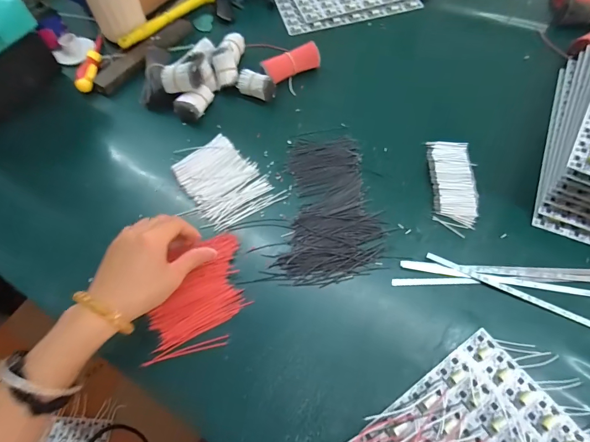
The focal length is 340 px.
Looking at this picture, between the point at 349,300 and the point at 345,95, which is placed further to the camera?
the point at 345,95

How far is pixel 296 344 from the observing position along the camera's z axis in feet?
1.093

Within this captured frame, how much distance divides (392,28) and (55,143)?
55.7 cm

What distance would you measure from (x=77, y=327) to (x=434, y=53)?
1.930ft

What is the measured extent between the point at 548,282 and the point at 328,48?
448mm

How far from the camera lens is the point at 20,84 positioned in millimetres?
497

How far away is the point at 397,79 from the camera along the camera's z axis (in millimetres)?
514

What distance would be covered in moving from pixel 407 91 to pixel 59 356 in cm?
51.5

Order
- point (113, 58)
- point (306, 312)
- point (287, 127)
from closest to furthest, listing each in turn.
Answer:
point (306, 312)
point (287, 127)
point (113, 58)

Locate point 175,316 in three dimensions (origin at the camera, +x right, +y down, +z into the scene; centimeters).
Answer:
(-12.2, 9.7, 34.7)

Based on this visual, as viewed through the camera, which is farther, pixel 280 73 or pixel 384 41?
pixel 384 41

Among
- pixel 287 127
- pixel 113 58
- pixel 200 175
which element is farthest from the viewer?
pixel 113 58

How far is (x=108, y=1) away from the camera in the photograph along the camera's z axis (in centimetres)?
51.3

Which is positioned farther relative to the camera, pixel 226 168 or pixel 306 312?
pixel 226 168

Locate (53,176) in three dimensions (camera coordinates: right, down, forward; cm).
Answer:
(-32.7, -6.0, 46.2)

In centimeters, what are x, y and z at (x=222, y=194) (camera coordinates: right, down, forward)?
(-9.1, -3.3, 42.4)

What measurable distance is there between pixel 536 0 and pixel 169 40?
2.113ft

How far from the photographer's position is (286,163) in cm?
44.5

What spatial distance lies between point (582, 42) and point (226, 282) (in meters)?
0.610

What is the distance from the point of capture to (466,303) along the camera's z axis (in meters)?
0.347

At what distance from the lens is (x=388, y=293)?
1.173 feet

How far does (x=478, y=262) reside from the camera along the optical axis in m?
0.366

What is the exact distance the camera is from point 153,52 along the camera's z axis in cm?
51.0
